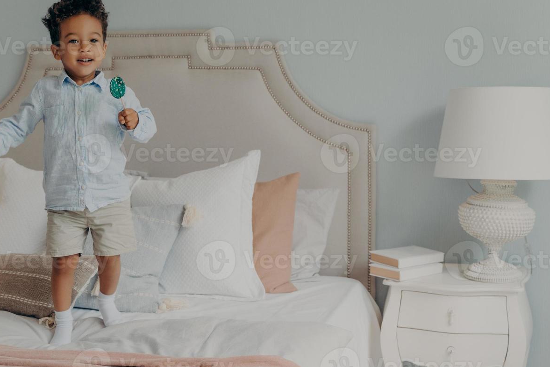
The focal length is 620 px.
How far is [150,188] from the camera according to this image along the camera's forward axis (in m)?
2.21

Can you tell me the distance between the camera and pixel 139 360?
4.59ft

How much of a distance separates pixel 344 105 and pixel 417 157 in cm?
35

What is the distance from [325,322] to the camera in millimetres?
1839

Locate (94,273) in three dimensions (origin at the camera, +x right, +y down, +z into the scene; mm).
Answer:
(-572, 284, 1930)

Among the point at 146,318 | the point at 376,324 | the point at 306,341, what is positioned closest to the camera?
the point at 306,341

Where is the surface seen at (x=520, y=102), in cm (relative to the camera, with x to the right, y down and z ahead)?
(79, -26, 201)

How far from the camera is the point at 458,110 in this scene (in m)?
2.10

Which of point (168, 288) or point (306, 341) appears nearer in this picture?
point (306, 341)

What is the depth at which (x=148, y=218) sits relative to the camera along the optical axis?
6.82 feet

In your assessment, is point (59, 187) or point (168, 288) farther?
point (168, 288)

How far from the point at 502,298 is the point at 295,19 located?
4.26 feet

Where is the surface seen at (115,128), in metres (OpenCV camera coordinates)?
(-0.45, -0.16, 1.72)

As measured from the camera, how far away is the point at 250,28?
2.51m

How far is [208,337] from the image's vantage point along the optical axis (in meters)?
1.59

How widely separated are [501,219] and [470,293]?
26 centimetres

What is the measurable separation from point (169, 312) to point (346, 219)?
2.77ft

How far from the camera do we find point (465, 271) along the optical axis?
218 centimetres

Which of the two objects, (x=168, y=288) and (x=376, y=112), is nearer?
(x=168, y=288)

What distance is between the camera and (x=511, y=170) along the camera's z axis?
6.50 feet

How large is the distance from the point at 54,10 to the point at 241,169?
860mm

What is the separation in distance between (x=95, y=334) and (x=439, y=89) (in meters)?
1.54

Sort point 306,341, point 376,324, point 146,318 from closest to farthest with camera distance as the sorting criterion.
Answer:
point 306,341 → point 146,318 → point 376,324
